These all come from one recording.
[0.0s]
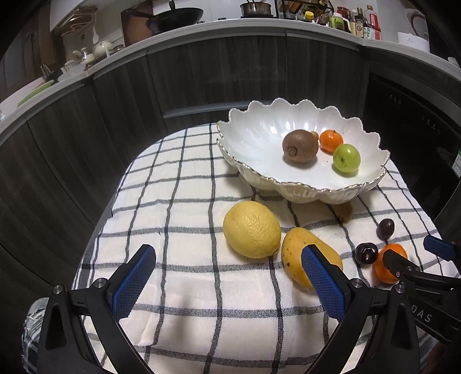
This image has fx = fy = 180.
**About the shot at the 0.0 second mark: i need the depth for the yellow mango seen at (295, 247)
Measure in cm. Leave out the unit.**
15.5

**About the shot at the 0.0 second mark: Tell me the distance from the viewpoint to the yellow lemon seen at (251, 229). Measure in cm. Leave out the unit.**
15.8

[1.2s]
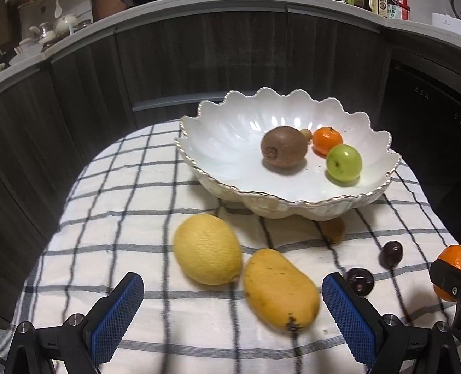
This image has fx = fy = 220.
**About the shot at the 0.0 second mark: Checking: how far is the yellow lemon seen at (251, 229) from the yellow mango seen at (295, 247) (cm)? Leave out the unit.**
4.7

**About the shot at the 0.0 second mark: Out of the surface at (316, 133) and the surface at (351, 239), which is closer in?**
surface at (351, 239)

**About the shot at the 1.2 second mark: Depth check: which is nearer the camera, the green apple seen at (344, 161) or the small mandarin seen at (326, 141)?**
green apple

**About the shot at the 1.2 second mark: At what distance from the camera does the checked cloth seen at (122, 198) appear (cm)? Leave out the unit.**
27.1

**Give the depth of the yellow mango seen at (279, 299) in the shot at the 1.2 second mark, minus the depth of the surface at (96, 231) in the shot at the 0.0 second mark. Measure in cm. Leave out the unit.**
-61.0

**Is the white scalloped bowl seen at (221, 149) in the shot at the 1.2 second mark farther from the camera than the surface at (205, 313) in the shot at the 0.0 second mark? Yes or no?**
yes

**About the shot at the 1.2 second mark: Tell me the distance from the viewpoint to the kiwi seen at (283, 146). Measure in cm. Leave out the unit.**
25.8

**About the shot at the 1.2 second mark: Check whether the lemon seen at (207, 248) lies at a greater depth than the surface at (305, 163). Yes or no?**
no

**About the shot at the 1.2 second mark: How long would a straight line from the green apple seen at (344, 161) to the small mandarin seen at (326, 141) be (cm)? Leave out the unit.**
6.5

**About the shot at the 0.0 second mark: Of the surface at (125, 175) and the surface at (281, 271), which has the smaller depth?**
surface at (281, 271)

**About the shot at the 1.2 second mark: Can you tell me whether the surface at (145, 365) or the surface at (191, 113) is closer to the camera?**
surface at (145, 365)

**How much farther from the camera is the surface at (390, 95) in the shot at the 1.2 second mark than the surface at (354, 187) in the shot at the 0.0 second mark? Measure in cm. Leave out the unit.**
45.6

